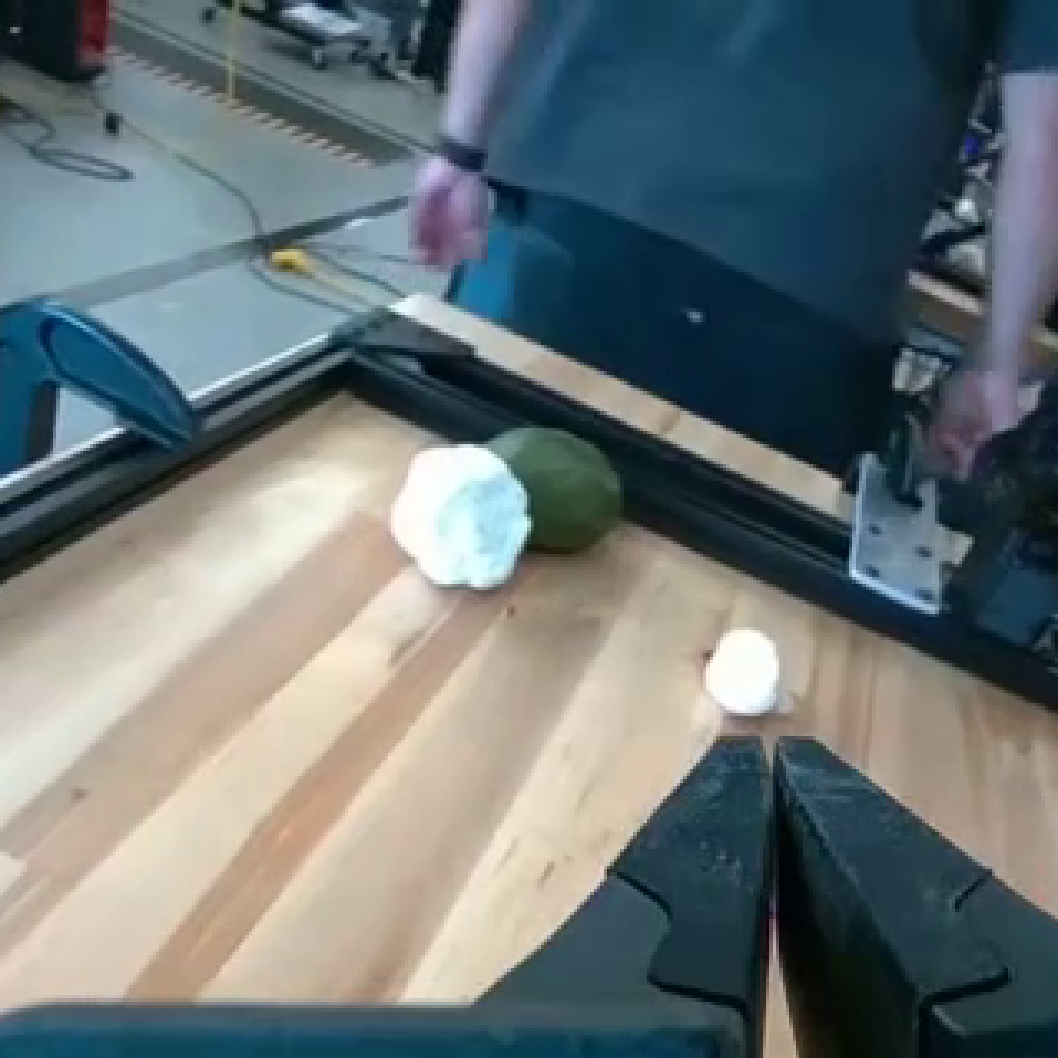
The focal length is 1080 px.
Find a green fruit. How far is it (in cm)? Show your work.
Location: (558, 465)
Edge pixels: (540, 429), (588, 546)
Size in pixels = √((588 - 540)² + (546 - 429)²) = 126 px
Actual size ≈ 5.7 cm
Distance = focal length × actual size / size in pixels = 1080 × 5.7 / 126 = 48.9 cm
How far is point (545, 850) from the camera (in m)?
0.35
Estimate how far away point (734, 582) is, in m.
0.55
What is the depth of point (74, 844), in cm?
28.5
